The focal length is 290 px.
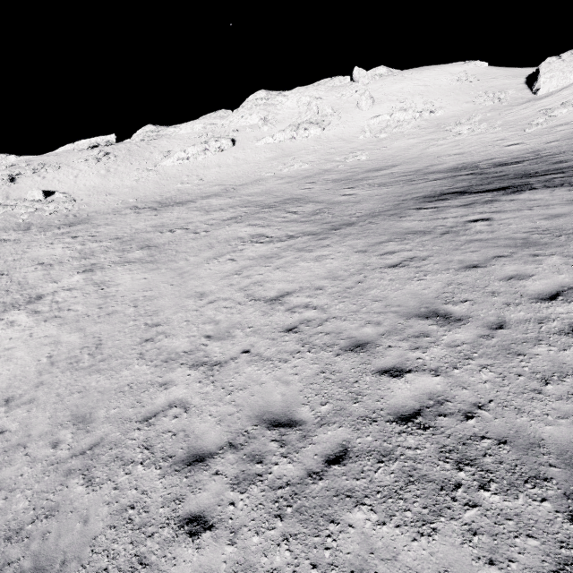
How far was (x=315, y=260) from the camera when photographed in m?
12.0

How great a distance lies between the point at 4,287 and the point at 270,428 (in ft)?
76.3

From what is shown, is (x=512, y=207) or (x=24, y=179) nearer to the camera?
(x=512, y=207)

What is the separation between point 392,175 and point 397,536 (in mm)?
27916

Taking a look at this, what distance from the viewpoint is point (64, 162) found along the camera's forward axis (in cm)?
4797

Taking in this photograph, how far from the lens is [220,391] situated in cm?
694

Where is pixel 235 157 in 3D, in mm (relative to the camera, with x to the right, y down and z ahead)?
(-8260, -21125, 46781)

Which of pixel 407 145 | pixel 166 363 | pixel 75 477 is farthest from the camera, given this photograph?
pixel 407 145

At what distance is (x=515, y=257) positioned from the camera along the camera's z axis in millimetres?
7801

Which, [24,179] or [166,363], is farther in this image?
[24,179]

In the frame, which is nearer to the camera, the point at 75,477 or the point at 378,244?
the point at 75,477

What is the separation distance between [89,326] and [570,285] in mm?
16682

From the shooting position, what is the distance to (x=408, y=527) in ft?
11.3

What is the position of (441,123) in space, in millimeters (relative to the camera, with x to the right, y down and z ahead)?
(21196, -22296, 39094)

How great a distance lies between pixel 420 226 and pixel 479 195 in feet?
15.4

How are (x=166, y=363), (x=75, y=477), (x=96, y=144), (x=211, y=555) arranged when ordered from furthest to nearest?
(x=96, y=144), (x=166, y=363), (x=75, y=477), (x=211, y=555)

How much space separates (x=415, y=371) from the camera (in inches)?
217

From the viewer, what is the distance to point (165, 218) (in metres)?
27.4

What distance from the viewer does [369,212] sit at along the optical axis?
52.3 ft

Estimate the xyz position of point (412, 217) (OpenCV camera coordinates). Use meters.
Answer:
(5.85, -3.23, 13.32)

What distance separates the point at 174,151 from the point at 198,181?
14.2 m

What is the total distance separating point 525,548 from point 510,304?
4678mm

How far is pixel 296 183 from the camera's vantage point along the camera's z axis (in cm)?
3266
